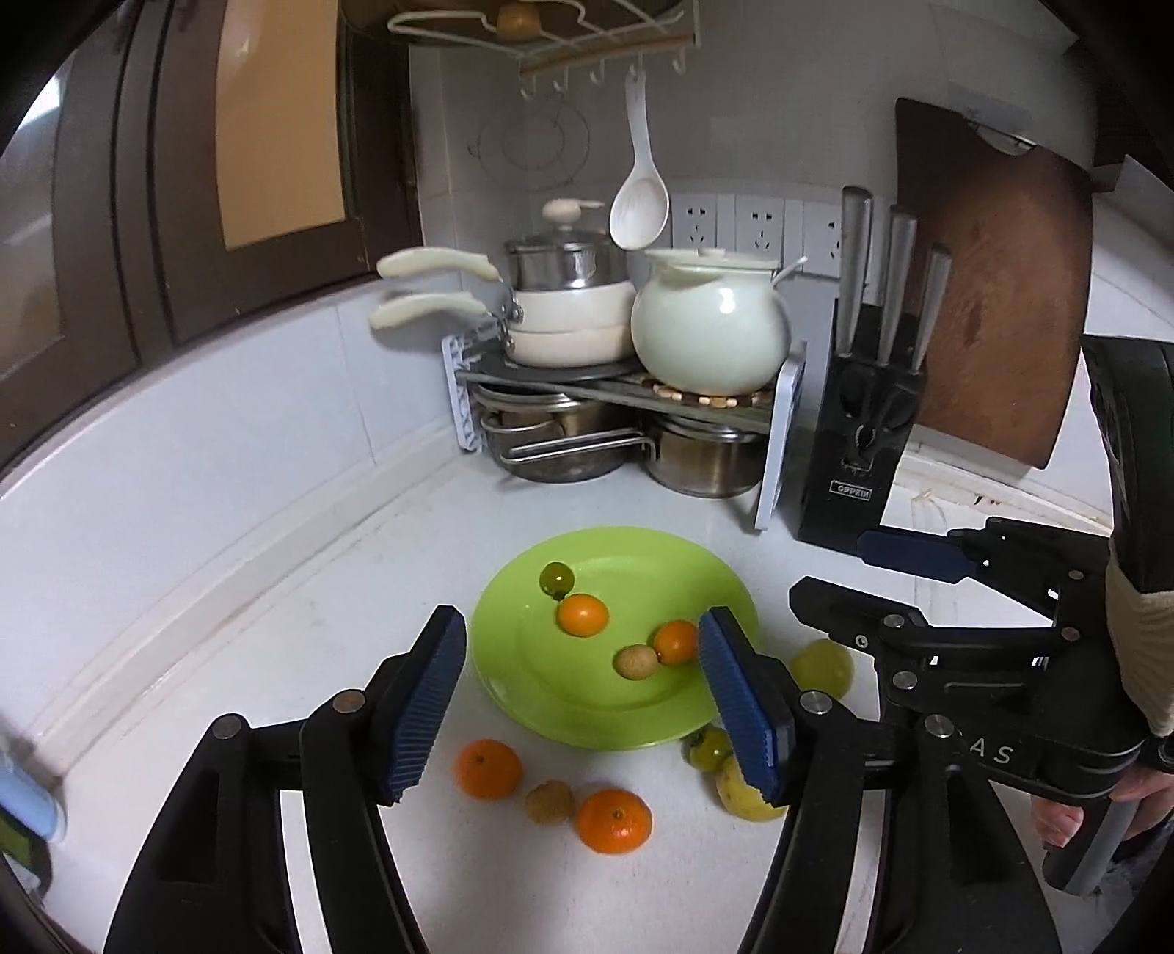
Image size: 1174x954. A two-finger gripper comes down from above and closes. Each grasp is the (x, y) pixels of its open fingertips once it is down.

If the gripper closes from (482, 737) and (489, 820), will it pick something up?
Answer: Yes

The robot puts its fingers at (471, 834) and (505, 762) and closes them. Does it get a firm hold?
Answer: No

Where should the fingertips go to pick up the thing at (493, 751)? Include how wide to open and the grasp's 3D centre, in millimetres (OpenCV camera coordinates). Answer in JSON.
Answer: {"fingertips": [[450, 798], [533, 754]], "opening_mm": 62, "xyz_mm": [-56, 175, 240]}

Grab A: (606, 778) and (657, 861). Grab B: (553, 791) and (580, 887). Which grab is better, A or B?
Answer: A

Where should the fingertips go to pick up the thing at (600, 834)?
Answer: [[559, 826], [670, 825]]

